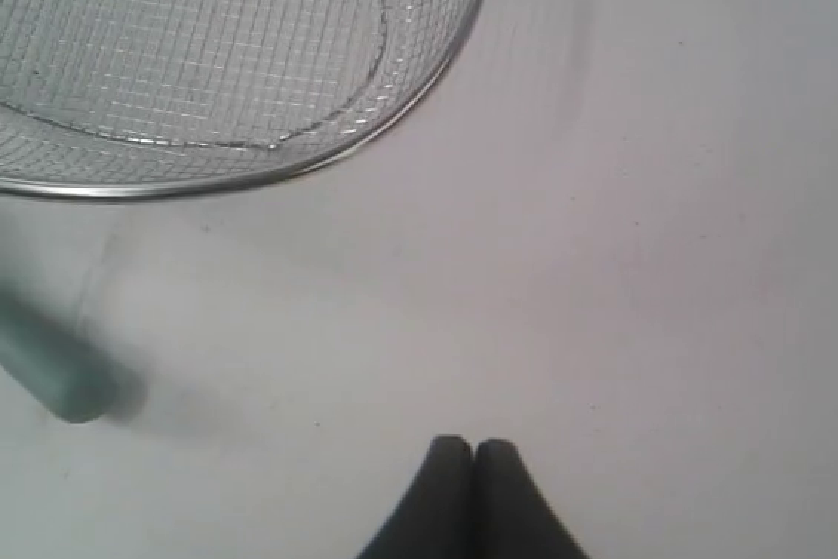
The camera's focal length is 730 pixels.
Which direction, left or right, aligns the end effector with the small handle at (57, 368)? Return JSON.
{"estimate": "left"}
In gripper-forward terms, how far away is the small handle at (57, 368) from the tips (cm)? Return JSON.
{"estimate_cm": 16.2}
